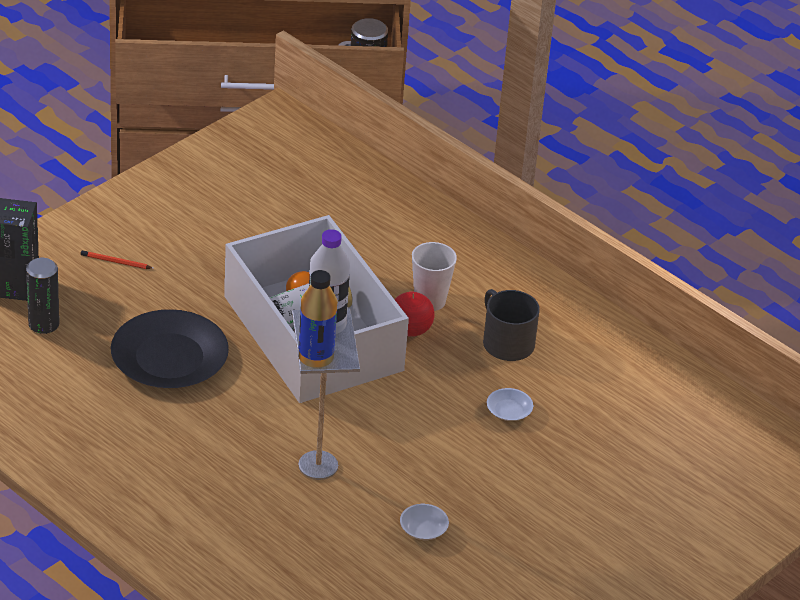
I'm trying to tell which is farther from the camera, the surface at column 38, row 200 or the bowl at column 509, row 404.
The more distant is the surface at column 38, row 200.
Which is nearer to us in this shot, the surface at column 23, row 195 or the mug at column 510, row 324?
The mug at column 510, row 324, by the look of it.
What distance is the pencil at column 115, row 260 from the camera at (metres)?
That's 4.69 meters.
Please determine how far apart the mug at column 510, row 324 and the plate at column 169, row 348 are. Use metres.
About 0.59 meters apart.
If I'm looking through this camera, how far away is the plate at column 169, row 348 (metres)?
The camera is 4.53 meters from the plate at column 169, row 348.
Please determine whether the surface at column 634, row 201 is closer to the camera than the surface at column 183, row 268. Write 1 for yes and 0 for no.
0
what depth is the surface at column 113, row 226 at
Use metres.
About 4.77 meters.
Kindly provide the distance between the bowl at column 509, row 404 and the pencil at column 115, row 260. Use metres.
Best guess: 0.76 meters.
